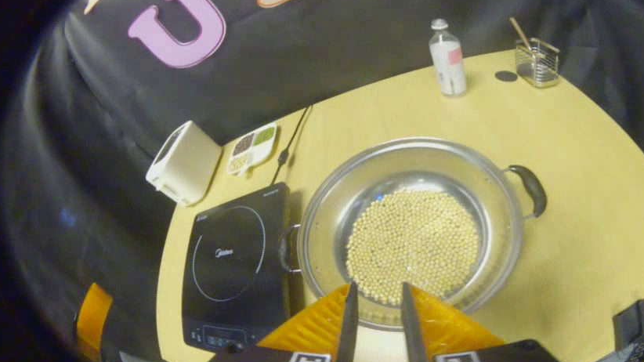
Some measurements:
Of the spot at (221, 307) and the spot at (348, 331), which sits deeper in the scene?
It would be the spot at (221, 307).
how far away is the spot at (311, 97) from the camera in this shot
Use millimetres. No need to be exact.
It's roughly 672 mm from the lens.
What's the 3D distance the spot at (179, 236) to the spot at (311, 97), in millimetres? No need to be exact.
Best guess: 591 mm.
Is the spot at (179, 236) further back in the scene than the spot at (438, 352)? Reply YES or NO.
YES
How much distance separates the camera from the spot at (504, 148), in millimetres? No need to be exact.
Approximately 328 mm.
Give an estimate of the distance between the spot at (438, 352) and the spot at (490, 132). Use millimetres. No need to be exact.
I'd say 422 mm.
